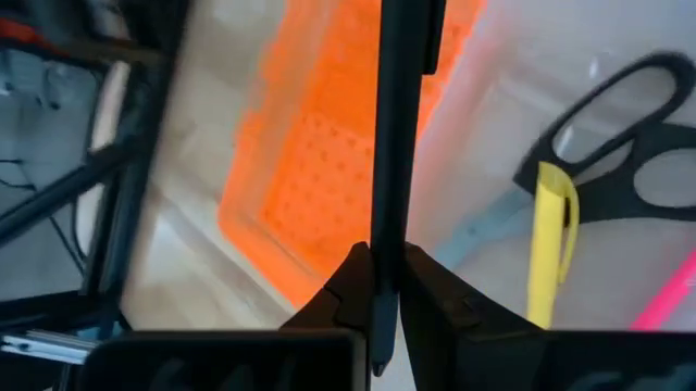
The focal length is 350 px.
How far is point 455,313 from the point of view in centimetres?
6.3

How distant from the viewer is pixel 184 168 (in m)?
0.364

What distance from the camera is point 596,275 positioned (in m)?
0.156

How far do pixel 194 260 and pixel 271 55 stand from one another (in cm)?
21.4

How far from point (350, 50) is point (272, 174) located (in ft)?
0.369

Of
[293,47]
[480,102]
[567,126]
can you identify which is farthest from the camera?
[293,47]

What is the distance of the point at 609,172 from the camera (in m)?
0.149

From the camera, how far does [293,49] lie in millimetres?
268

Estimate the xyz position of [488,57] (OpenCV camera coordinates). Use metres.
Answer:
(0.073, -0.073, 0.183)

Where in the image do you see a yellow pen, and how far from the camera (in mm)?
(549, 235), 161 mm

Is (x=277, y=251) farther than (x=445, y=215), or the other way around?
(x=277, y=251)

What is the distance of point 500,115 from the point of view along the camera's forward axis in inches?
7.07

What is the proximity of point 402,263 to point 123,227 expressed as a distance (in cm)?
43.3

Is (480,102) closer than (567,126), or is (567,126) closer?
(567,126)

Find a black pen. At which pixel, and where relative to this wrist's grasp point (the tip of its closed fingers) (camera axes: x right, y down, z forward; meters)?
[394, 120], offset (-0.001, -0.036, -0.030)

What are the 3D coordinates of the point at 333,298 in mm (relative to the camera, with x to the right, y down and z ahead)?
(-3, 20, 69)

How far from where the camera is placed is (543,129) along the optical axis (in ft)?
0.552

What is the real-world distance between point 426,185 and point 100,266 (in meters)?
0.441

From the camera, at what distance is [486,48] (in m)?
0.183
